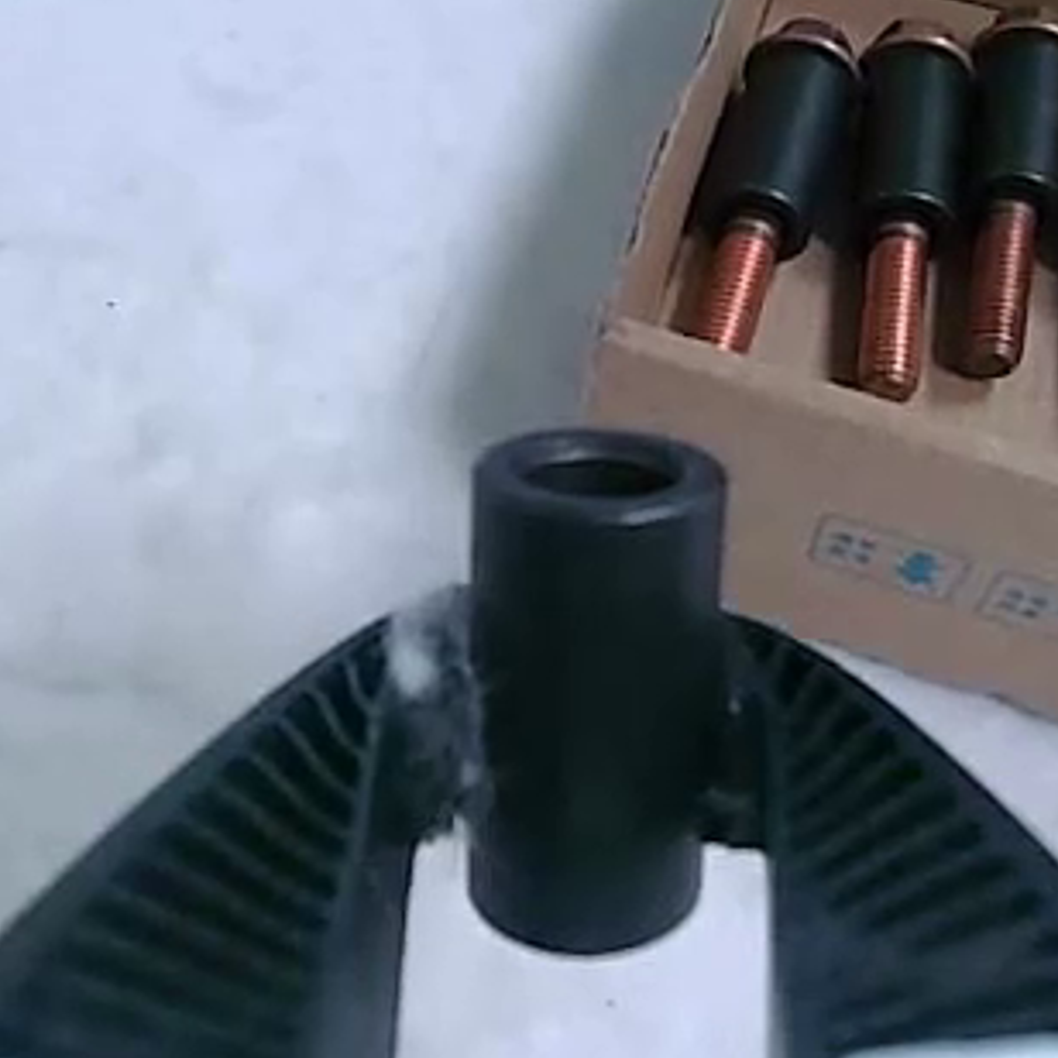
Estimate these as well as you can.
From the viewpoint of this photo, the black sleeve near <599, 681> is 12 centimetres away.
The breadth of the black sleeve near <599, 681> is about 2 centimetres.
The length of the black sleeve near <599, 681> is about 4 centimetres.
